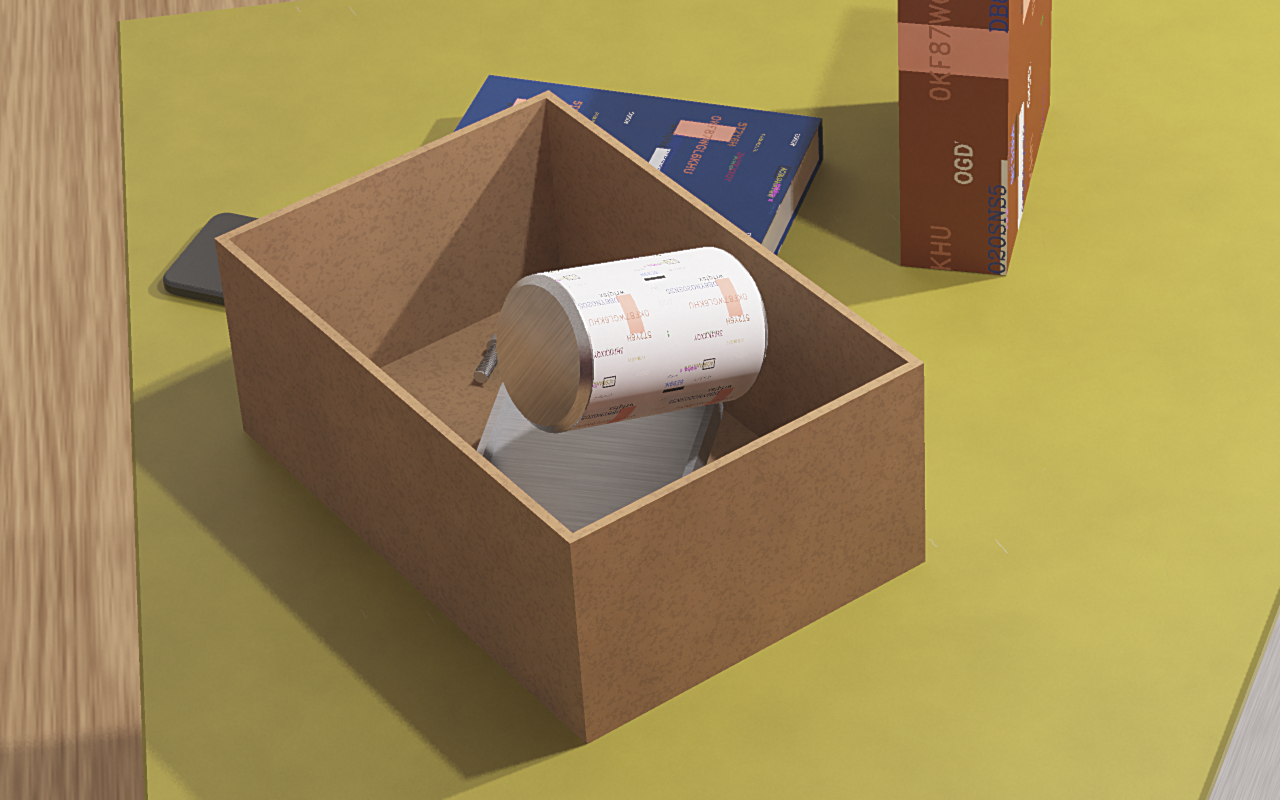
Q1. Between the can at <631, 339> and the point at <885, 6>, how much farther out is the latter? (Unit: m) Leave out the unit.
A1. 0.48

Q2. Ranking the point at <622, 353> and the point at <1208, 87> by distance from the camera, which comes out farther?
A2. point at <1208, 87>

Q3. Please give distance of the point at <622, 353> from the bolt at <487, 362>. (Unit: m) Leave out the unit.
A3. 0.22

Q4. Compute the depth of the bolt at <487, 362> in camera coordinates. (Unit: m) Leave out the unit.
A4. 1.91

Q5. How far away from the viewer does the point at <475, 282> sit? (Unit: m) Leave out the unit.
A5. 1.94

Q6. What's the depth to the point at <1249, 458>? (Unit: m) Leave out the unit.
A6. 1.84

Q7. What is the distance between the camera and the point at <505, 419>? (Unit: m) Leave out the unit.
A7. 1.84

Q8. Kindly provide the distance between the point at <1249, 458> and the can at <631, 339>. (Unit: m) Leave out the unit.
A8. 0.34

